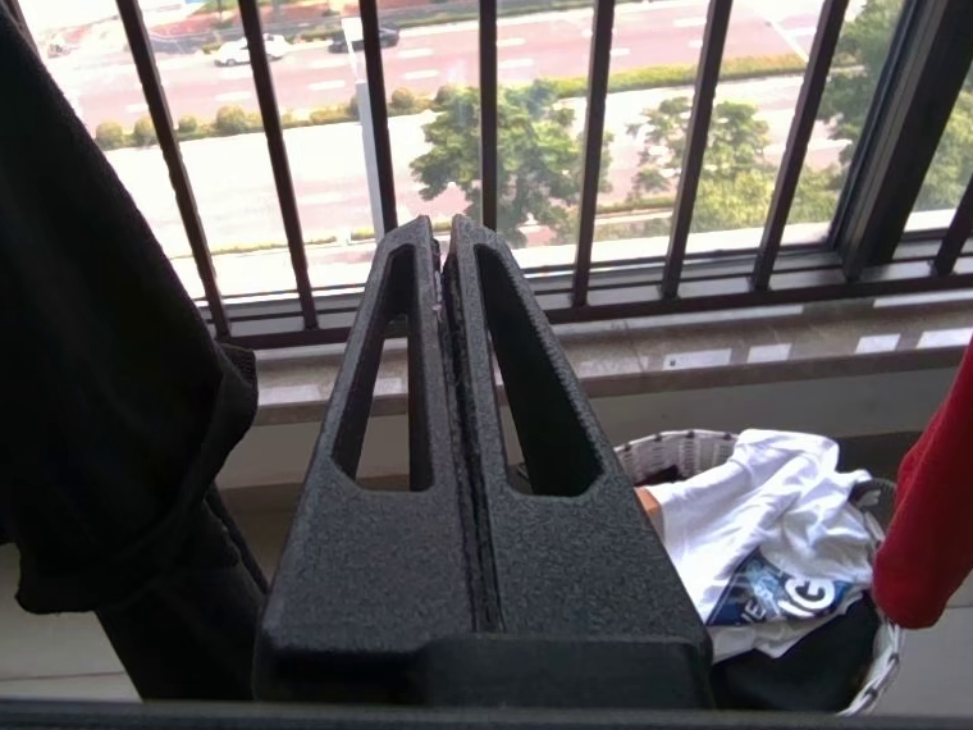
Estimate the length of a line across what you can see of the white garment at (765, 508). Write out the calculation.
Actual span ≈ 21.3 cm
Edge pixels: (736, 441), (817, 626)
Span in pixels = √((817 - 736)² + (626 - 441)²) = 202 px
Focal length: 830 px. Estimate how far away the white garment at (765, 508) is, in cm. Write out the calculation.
Depth = focal length × actual span / span in pixels = 830 × 21.3 / 202 = 87.5 cm
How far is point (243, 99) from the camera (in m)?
1.033
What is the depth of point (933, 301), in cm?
119.4
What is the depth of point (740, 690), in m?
0.803
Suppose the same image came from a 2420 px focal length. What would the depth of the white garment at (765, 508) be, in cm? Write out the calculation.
Depth = focal length × actual span / span in pixels = 2420 × 21.3 / 202 = 255.2 cm
